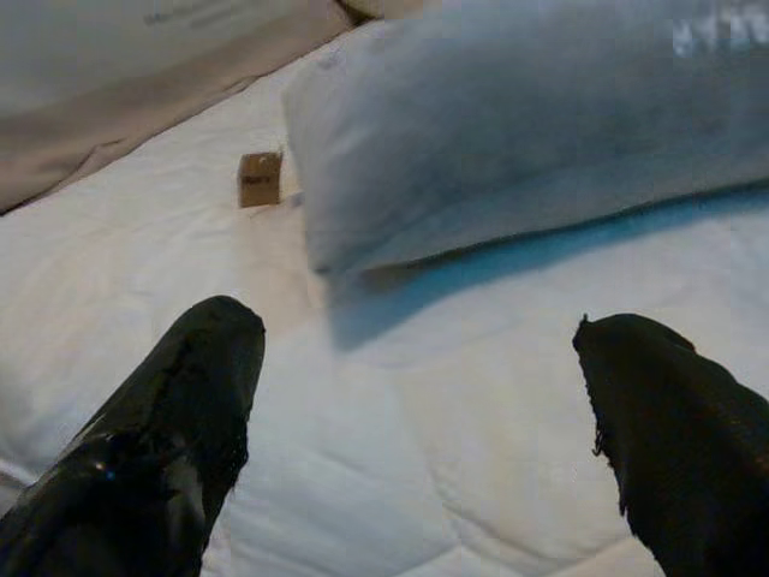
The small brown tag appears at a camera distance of 44 cm.
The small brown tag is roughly 4 cm across.
